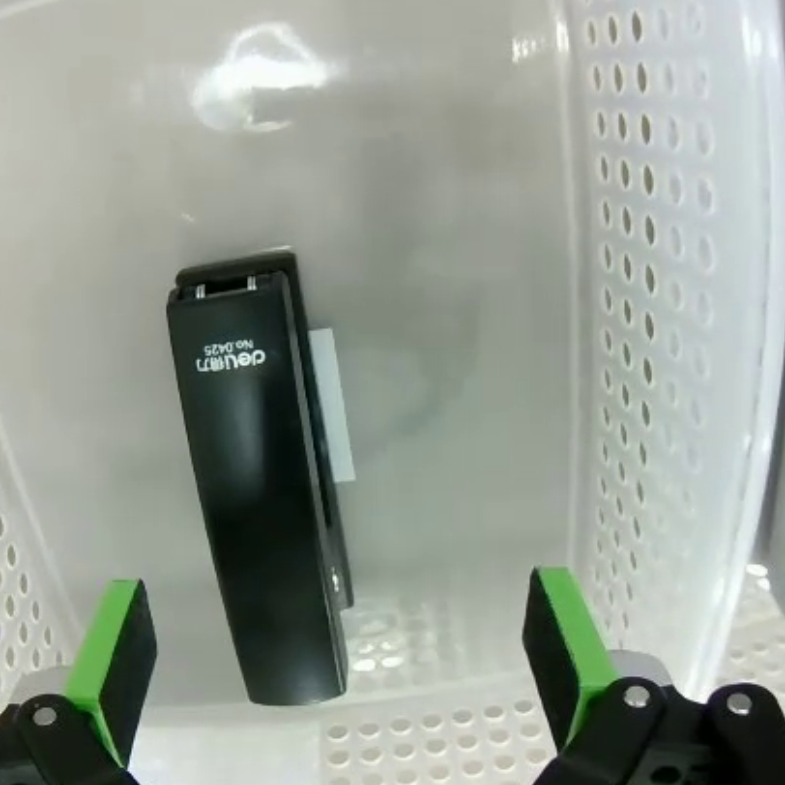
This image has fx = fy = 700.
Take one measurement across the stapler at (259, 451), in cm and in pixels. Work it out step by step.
Actual span ≈ 12.2 cm
Edges: (226, 261), (303, 705)
Span in the image = √((303 - 226)² + (705 - 261)²) = 451 px
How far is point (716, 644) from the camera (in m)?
0.152
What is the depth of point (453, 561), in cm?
22.8
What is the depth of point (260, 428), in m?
0.161
